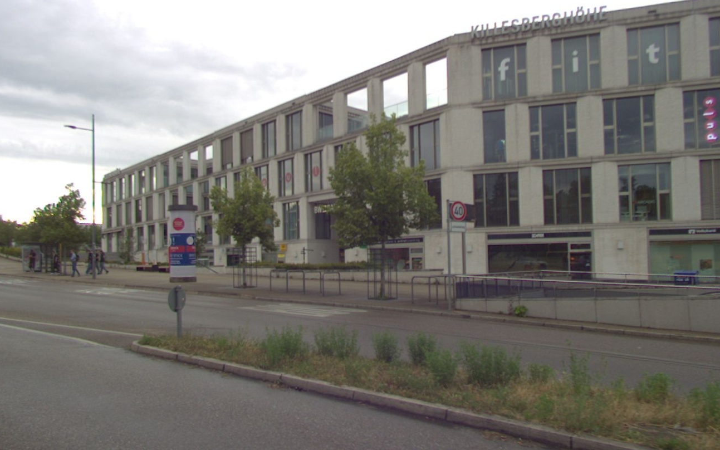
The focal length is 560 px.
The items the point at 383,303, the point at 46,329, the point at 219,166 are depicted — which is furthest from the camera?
the point at 219,166

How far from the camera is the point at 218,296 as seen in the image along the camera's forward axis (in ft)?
75.6

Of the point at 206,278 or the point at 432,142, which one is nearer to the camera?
the point at 206,278

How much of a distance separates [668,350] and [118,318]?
12604 mm

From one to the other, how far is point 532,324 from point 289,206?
3889 centimetres

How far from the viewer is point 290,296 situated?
2162 centimetres

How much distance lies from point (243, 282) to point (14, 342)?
20621 millimetres

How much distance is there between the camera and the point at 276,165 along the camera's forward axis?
171 ft

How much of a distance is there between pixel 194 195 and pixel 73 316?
52.0 m

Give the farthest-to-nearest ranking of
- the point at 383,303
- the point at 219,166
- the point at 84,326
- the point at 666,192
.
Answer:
the point at 219,166 → the point at 666,192 → the point at 383,303 → the point at 84,326

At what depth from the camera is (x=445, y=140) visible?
36689mm

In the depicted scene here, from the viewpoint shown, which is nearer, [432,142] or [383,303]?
[383,303]

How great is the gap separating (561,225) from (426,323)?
22.8 meters

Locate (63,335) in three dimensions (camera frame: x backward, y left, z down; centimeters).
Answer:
(-1031, 566, 204)

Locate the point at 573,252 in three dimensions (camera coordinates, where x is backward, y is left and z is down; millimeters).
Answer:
(-34159, -12865, 1591)

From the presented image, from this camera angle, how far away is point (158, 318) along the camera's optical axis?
14.5 m

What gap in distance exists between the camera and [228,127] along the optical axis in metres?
59.2

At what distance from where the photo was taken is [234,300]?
70.4ft

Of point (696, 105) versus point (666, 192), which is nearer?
point (696, 105)

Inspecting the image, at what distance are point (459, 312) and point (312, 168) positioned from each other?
33.6 metres

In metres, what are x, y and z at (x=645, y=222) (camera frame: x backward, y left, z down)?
(-32.96, -16.51, -0.11)

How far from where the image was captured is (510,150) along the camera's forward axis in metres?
35.4

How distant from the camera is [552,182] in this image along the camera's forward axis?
34.9 metres
